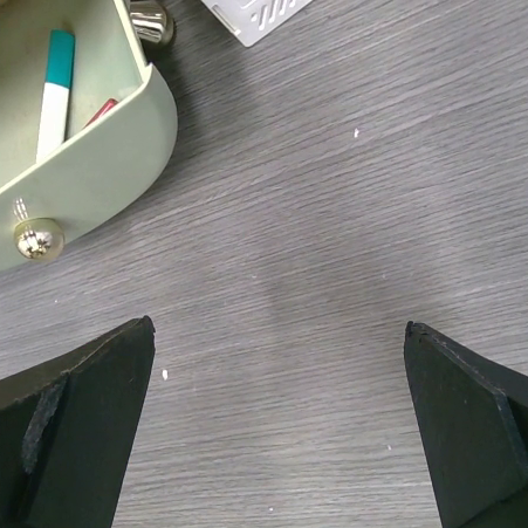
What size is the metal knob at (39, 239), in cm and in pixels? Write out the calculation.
Actual span ≈ 2.0 cm
Opposite edges: (39, 219), (39, 260)
Span in the image = 260 − 219 = 41 px
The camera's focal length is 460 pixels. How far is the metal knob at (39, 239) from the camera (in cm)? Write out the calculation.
Distance = focal length × actual span / span in the image = 460 × 2.0 / 41 = 22.4 cm
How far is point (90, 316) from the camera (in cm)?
29.2
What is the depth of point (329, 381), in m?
0.235
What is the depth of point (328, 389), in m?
0.235
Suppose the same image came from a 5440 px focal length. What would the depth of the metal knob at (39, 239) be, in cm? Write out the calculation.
Distance = focal length × actual span / span in the image = 5440 × 2.0 / 41 = 265.4 cm
